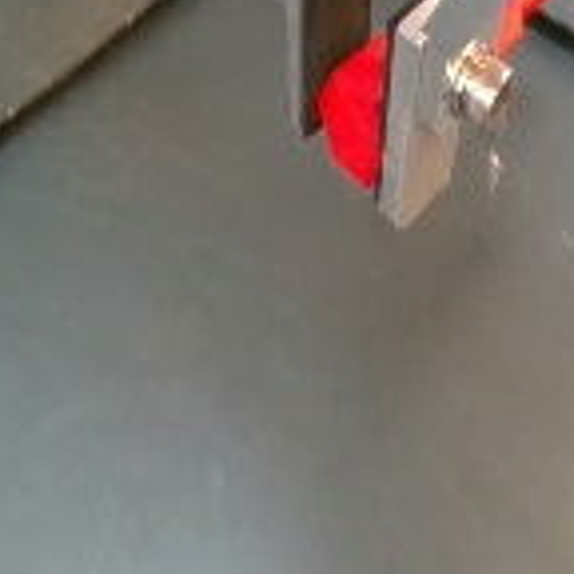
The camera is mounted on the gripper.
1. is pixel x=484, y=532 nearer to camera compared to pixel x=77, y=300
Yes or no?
Yes
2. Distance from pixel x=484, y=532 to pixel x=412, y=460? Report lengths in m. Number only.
0.023
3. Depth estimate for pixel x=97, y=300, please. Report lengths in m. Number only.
0.199
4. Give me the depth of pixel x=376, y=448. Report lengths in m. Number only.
0.171
